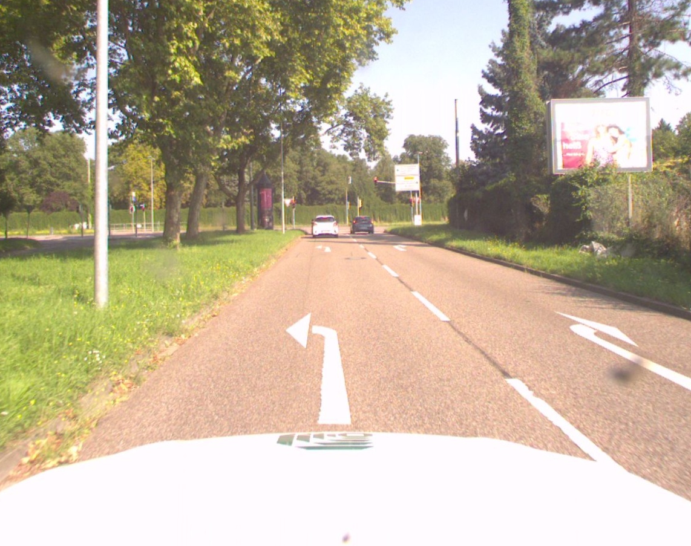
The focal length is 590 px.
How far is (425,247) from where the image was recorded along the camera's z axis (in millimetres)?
26222

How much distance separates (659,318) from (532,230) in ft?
53.2

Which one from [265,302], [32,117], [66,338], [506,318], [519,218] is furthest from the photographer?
[32,117]

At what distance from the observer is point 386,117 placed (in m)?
44.0

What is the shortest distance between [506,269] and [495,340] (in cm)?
883

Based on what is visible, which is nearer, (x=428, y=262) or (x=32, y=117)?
(x=428, y=262)

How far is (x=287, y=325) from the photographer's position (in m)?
7.93

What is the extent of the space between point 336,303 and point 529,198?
15686mm

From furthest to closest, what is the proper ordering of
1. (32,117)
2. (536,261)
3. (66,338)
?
(32,117), (536,261), (66,338)

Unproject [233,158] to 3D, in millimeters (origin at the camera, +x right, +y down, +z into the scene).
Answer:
(-8396, -8500, 42975)

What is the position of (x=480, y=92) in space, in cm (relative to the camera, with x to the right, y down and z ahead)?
(831, -1108, 3575)

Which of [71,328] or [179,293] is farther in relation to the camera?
[179,293]

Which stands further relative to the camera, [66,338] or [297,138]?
[297,138]

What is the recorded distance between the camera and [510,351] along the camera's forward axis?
651cm

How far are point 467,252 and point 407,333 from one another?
14936 mm

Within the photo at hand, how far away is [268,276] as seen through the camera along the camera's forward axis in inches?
571

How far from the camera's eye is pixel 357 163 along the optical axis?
44.0 meters

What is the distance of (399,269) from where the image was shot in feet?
52.1

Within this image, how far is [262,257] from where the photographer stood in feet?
59.5

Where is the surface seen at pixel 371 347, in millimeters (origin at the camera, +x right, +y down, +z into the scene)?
(269, 788, 6603)

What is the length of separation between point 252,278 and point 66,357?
28.8 feet

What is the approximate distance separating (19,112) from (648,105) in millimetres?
34758

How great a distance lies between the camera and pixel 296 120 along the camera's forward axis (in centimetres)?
4776
